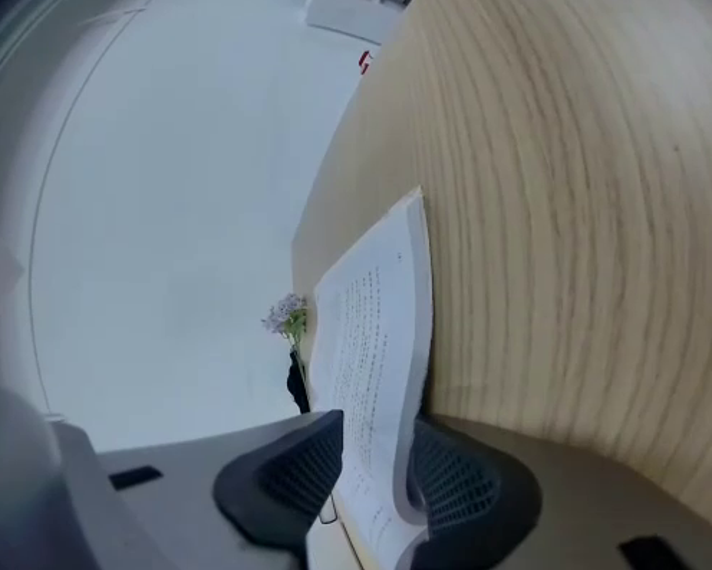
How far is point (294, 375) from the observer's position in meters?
0.671

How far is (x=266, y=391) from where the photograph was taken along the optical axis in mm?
839

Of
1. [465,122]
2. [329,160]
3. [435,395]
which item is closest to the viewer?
[465,122]

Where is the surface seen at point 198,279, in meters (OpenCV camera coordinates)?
(-0.619, -0.034, 0.775)

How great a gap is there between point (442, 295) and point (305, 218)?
523 millimetres

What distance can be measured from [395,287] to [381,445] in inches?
3.86

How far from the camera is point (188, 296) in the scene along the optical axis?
29.77 inches

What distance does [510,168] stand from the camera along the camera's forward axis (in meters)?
0.060

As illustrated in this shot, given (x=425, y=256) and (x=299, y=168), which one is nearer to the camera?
(x=425, y=256)

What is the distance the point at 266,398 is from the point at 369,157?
97.3 centimetres

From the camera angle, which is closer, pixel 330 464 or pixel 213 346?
pixel 330 464

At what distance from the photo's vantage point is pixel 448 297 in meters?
0.089

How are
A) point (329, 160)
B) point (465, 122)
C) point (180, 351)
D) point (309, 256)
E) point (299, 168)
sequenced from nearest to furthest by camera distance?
point (465, 122)
point (329, 160)
point (309, 256)
point (180, 351)
point (299, 168)

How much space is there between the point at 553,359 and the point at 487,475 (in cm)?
4.3

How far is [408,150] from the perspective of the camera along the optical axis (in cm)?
12.0

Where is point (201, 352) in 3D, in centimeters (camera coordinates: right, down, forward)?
(-62.2, 25.2, 75.7)

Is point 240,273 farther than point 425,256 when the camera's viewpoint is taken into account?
Yes

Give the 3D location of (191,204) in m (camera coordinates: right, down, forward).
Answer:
(-0.668, -0.336, 0.771)

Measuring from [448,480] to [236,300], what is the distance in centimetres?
92.3

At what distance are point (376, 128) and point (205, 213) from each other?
902mm

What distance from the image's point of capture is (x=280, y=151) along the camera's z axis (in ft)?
2.963

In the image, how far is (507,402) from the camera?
66 millimetres

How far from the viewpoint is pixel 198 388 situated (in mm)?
737
